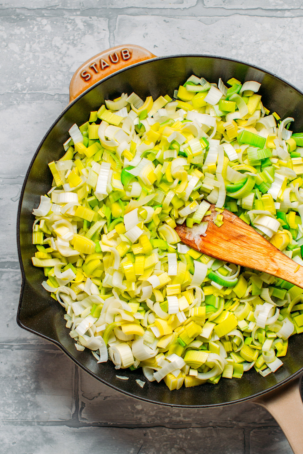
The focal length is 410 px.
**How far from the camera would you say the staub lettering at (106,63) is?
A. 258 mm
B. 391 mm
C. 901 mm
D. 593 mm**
B. 391 mm

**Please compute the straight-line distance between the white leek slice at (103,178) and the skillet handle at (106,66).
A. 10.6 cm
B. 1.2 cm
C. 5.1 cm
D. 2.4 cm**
A. 10.6 cm

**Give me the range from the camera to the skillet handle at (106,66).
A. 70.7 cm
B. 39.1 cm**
B. 39.1 cm

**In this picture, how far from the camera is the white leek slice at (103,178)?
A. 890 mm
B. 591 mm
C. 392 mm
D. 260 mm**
C. 392 mm

